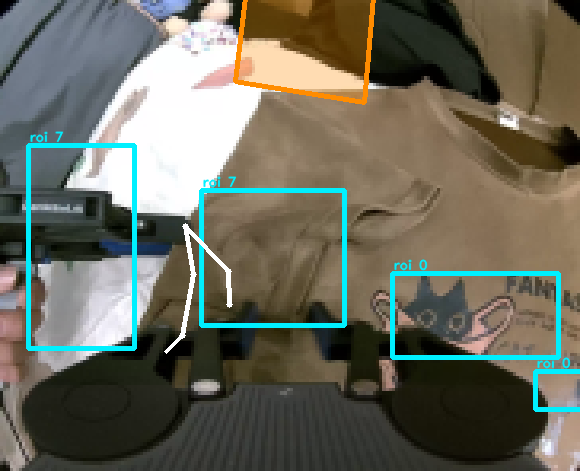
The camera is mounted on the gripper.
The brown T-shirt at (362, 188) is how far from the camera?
Around 197mm.
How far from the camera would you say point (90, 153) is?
Point (90, 153) sits about 342mm away.
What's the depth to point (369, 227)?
Close to 169mm.
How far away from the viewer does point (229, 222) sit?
Roughly 205mm.
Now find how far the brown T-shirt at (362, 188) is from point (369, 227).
approx 43mm
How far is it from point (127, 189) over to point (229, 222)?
About 184mm.
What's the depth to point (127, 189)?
I'd estimate 288mm.
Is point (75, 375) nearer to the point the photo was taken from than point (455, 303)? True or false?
True.
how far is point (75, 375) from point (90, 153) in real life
Somewhere around 447mm.
